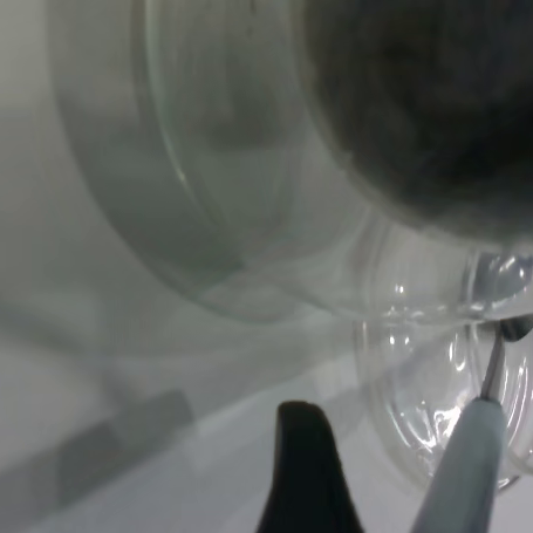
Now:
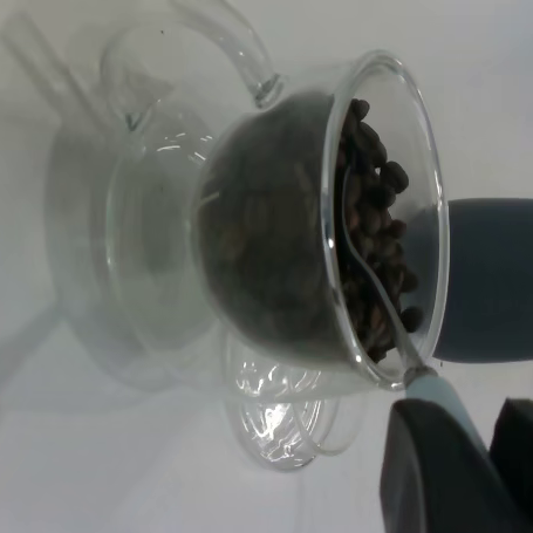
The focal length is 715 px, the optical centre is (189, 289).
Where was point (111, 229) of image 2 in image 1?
[169, 66]
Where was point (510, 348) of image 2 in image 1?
out of view
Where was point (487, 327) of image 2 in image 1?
out of view
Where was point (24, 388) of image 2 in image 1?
[33, 298]
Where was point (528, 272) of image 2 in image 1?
out of view
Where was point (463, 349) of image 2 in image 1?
out of view
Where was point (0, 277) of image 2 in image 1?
out of view
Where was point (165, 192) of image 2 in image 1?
[258, 19]
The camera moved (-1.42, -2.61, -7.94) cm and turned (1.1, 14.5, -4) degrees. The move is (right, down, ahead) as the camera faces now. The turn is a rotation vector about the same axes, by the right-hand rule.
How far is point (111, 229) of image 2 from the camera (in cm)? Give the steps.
Match in image 1: (169, 66)
Lens distortion: small
With the camera's turn undone = (169, 66) rotated by (-1.1, -14.5, 4) degrees = (-1, 66)
Shift in y = 66 - 229 = -163 px
Pixels from centre = 66 - 289 = -223 px
Depth = (focal length * move down - pixels from centre * move ahead) / shift = (715 * (-2.61) - (-223) * (-7.94)) / (-163) = (-1866.15 - 1770.62) / (-163) = -3636.77 / (-163) = 22.3 cm
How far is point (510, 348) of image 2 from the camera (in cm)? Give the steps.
Match in image 1: out of view, so can't triangulate
Depth by eye ≈ 37.3 cm
